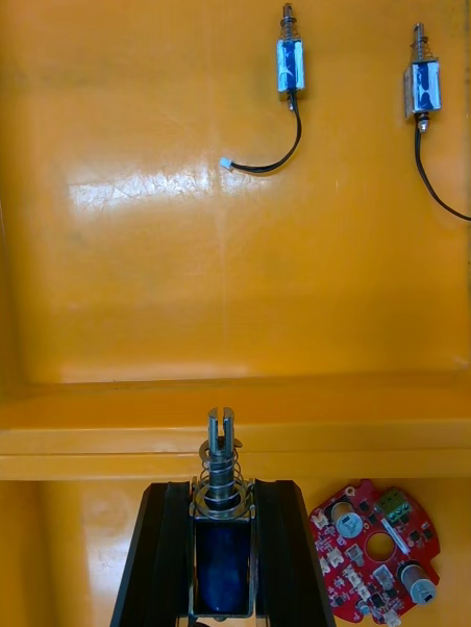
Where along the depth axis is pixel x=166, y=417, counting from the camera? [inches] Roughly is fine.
That's 9 inches.
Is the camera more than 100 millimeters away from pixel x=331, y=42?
Yes.
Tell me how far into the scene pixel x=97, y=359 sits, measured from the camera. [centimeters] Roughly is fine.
Around 28 centimeters.
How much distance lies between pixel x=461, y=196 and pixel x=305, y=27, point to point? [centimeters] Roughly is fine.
About 14 centimeters apart.
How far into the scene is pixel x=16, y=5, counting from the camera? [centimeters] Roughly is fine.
Roughly 25 centimeters from the viewpoint.
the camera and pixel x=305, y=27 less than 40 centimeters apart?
Yes.
